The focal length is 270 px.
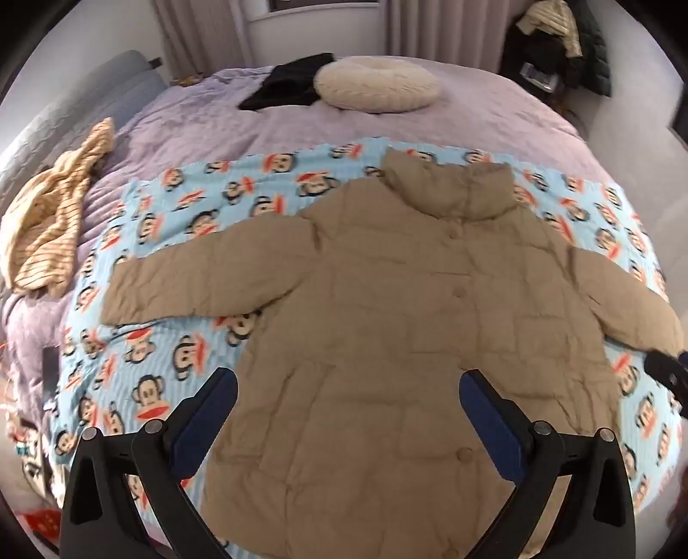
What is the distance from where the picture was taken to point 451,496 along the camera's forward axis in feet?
0.61

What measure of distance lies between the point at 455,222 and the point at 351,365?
25.2cm

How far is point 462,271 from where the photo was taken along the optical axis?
0.32m

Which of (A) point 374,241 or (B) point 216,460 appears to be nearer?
(B) point 216,460

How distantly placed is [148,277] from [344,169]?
0.43 m

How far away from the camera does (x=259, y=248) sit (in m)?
0.38

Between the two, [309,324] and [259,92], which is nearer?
[309,324]

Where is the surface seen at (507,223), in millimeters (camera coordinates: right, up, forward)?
(244, 106, 339)

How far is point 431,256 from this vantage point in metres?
0.34

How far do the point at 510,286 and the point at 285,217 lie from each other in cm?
34.0

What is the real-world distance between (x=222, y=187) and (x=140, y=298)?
11.38 inches

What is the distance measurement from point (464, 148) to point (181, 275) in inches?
24.06

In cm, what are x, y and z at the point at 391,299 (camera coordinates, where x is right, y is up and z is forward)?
(5.3, -0.7, 30.8)

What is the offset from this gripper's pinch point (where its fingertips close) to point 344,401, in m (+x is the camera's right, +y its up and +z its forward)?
(-0.001, -0.077, 0.129)

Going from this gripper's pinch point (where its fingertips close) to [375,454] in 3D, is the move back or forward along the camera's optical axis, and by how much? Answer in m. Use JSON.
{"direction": "forward", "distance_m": 0.093}

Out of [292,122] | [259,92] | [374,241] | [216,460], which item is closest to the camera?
[216,460]

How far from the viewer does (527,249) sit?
31.5 centimetres

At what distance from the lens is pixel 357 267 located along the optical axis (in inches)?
13.03

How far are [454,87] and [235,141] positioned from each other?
711 millimetres

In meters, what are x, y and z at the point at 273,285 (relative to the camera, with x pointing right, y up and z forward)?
(-0.098, 0.011, 0.348)

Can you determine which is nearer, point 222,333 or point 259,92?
point 222,333

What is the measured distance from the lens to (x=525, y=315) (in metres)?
0.28

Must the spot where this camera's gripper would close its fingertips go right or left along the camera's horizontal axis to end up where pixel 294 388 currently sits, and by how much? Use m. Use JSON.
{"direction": "left", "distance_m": 0.057}

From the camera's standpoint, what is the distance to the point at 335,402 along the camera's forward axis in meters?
0.26

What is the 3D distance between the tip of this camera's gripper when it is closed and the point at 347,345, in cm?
16.7

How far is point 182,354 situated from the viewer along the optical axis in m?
0.35

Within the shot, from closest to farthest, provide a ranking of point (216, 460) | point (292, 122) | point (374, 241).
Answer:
1. point (216, 460)
2. point (374, 241)
3. point (292, 122)
